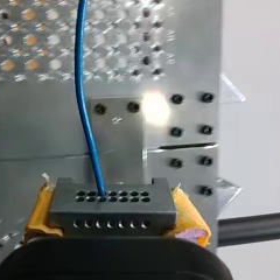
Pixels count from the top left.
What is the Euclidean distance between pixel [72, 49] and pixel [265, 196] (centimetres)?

26.9 centimetres

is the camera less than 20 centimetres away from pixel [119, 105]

No

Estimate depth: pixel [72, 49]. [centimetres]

30.1 centimetres

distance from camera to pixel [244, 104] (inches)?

15.1 inches

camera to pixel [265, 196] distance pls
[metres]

0.413 metres

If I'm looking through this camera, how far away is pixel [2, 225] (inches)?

12.0 inches

